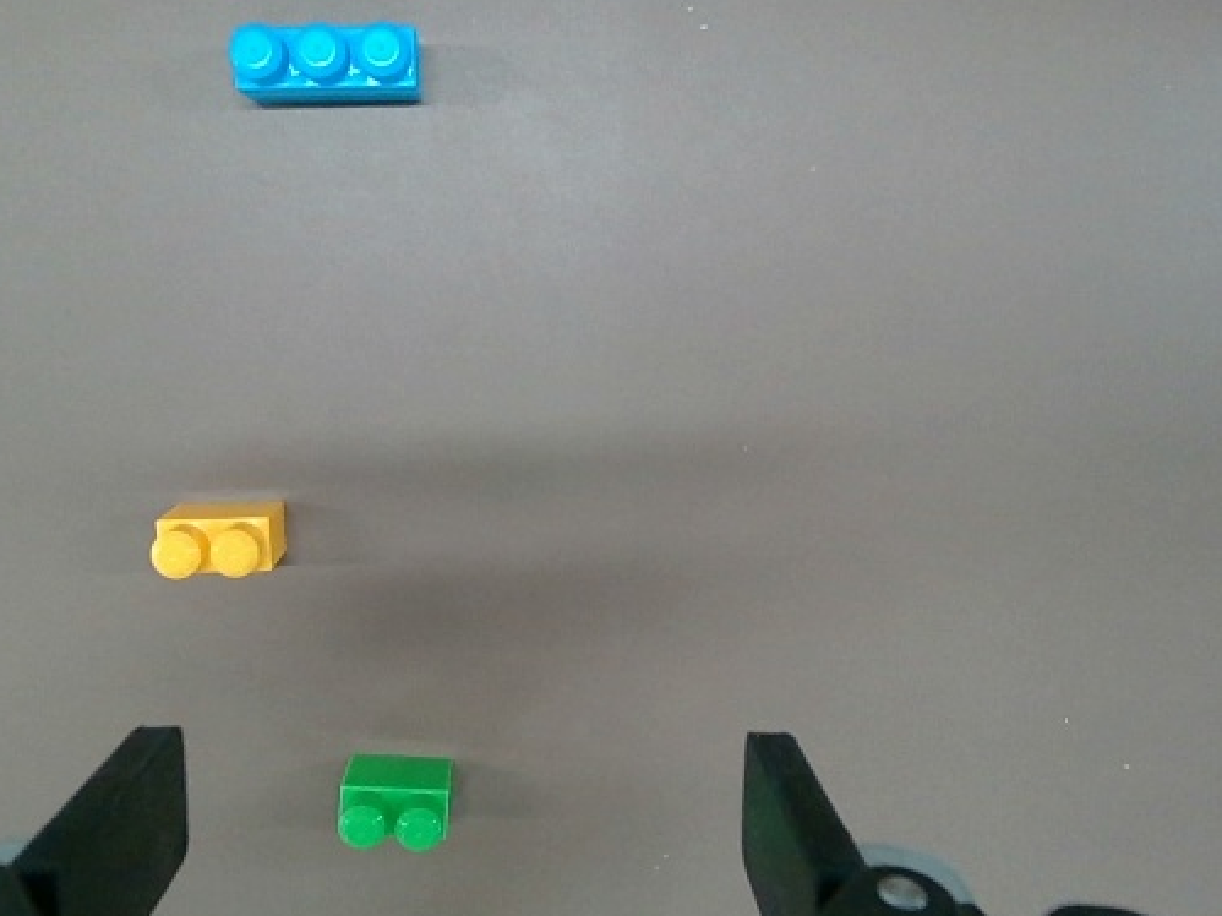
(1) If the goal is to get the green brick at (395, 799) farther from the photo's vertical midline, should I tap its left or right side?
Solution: right
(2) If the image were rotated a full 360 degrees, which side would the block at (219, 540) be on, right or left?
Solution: left
